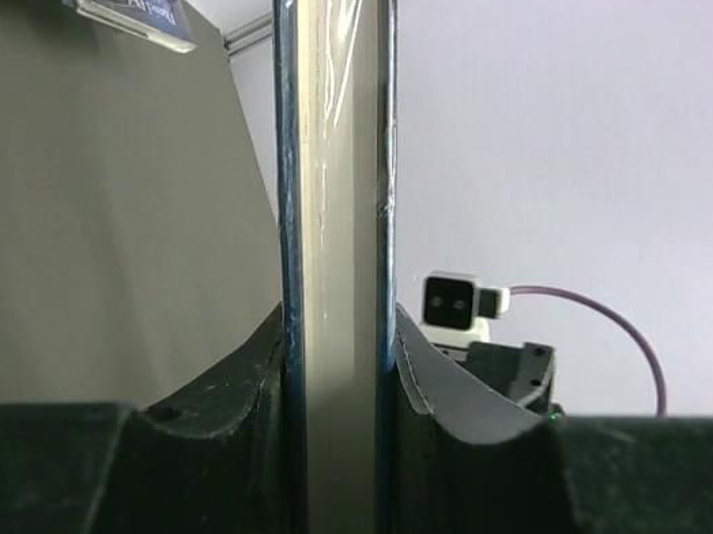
The camera is separated from point (76, 71) by 0.481 meters.
The distance from the camera to point (335, 454) is 0.092 meters.
The range from the camera to point (188, 400) is 0.080 meters.
Point (76, 71) and point (335, 454) are 0.516 meters apart.
